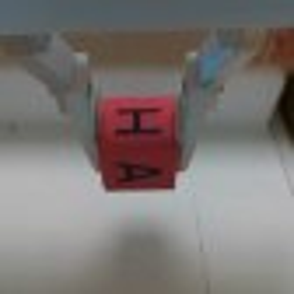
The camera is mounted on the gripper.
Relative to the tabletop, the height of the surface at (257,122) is 0 centimeters.
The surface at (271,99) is 3 centimeters above the tabletop.
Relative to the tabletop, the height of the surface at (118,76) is 5 centimeters.
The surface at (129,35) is 10 centimeters above the tabletop.
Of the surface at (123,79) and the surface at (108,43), the surface at (123,79) is lower.
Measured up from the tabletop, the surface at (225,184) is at 0 centimeters.
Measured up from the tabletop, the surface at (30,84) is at 4 centimeters.
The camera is 23 centimeters above the tabletop.
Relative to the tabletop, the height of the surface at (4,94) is 3 centimeters.
